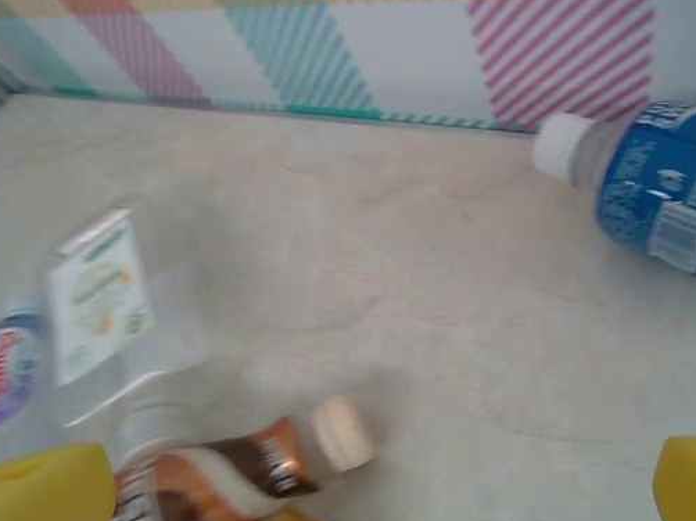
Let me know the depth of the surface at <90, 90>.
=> roughly 57.4 cm
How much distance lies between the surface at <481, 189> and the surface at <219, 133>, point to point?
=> roughly 22.4 cm
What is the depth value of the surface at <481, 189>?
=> roughly 30.5 cm
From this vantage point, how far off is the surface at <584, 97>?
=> roughly 28.7 cm
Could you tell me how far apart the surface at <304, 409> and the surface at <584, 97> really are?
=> roughly 22.3 cm
